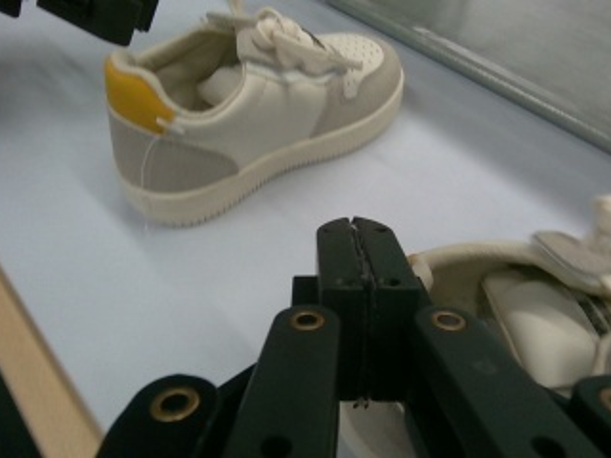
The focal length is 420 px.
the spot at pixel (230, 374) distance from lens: 16 centimeters
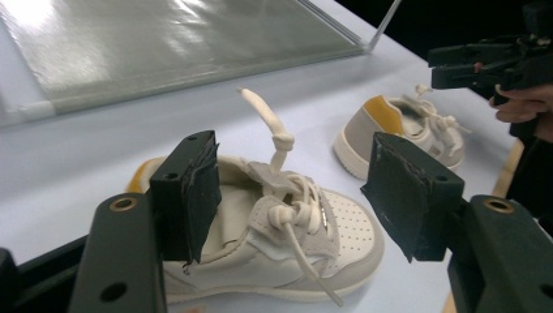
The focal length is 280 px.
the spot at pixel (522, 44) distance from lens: 30 centimeters
